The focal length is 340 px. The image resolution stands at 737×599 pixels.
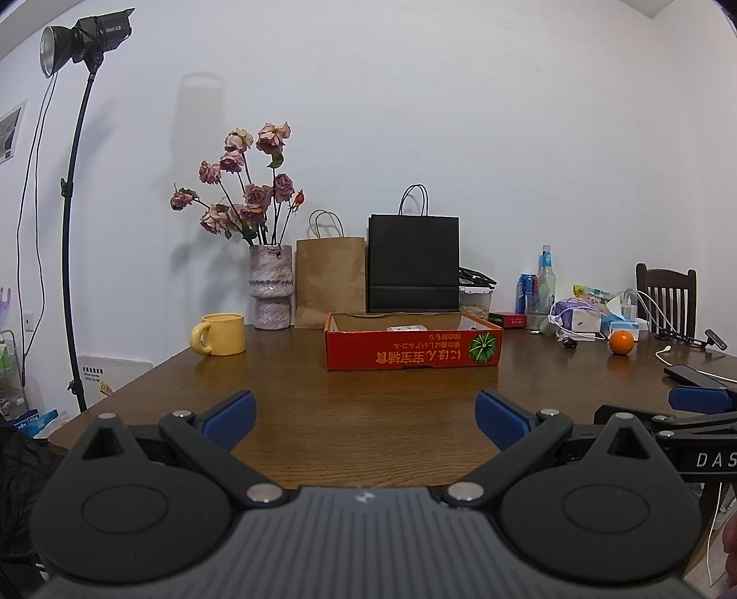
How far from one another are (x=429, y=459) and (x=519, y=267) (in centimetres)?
92.4

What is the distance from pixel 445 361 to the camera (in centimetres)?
61.1

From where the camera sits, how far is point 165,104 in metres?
0.955

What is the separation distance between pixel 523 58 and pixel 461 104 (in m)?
0.400

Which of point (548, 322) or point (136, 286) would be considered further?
point (136, 286)

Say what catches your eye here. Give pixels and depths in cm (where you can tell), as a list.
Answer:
- black bag [413,263]: 95.1 cm
- orange [621,342]: 63.9 cm
- red cardboard tray [406,353]: 60.2 cm
- brown paper bag [330,281]: 99.4 cm
- light stand [67,209]
- yellow mug [221,334]: 66.7 cm

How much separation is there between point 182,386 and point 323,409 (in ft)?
0.809

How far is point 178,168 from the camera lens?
99.2 centimetres

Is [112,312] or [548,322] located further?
[112,312]

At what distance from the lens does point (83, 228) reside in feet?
3.255

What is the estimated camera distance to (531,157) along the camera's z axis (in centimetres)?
102.6

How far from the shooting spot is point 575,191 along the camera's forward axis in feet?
3.424

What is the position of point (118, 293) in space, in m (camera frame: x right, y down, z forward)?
(-0.922, -0.050, 1.034)

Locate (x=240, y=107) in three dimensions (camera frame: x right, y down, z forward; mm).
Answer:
(-433, -682, 975)

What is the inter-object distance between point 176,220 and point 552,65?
1559mm

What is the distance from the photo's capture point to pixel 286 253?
3.115 ft

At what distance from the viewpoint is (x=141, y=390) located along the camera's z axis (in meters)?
0.456
